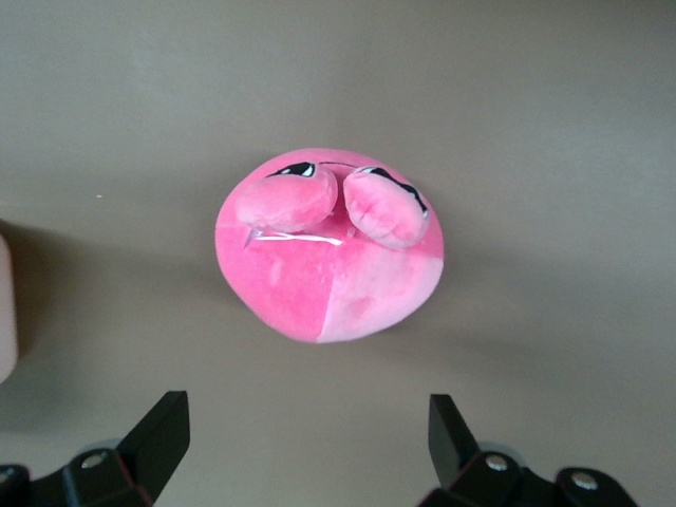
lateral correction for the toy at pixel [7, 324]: left
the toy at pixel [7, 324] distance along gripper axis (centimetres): 26.0
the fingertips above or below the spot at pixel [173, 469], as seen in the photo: above
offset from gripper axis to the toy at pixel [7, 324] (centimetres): left by 33.5, down by 4.3
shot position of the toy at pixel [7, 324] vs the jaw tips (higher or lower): higher
